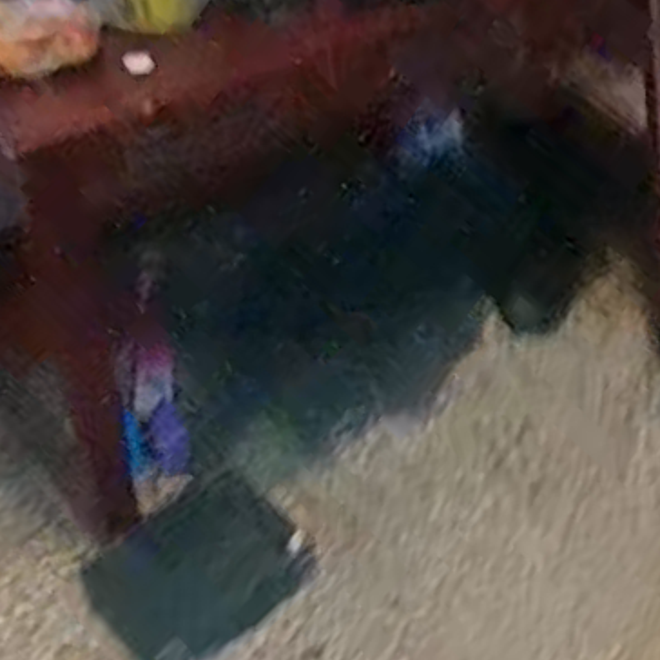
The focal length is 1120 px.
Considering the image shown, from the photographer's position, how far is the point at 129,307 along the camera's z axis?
182.1 centimetres

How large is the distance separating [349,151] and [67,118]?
527 mm

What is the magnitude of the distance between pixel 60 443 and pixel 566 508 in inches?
30.74

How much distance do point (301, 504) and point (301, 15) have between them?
735 millimetres

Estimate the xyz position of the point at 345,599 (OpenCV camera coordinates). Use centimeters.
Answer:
(2.2, 36.8, 157.6)

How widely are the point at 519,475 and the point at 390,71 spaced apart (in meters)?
0.66

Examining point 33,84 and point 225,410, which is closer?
point 33,84

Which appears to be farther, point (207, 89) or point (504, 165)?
point (504, 165)

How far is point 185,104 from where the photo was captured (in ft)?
5.12

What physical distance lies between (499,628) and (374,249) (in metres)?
0.68

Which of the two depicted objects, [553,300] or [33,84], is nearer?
[33,84]

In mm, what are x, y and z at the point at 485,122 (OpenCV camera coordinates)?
(260, -348, 1846)

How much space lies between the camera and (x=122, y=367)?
1817 mm

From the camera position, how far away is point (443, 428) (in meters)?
1.81

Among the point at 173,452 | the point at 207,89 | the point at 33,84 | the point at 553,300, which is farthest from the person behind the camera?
the point at 553,300

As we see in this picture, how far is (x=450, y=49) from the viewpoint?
1.74 m

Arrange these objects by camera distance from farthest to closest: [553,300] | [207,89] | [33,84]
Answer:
[553,300] > [207,89] > [33,84]

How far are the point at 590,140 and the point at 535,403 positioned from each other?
0.46 metres

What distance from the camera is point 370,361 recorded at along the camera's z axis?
74.04 inches

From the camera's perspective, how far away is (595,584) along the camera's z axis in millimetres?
1598

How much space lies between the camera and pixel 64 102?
1.45 metres

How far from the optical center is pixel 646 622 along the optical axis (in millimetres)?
1534

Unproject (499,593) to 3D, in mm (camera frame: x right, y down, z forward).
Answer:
(237, 366, 1594)
